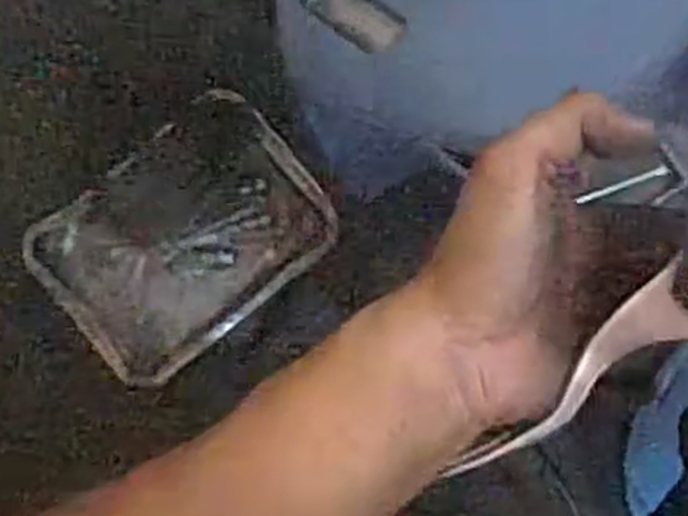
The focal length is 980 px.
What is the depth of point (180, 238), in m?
1.244
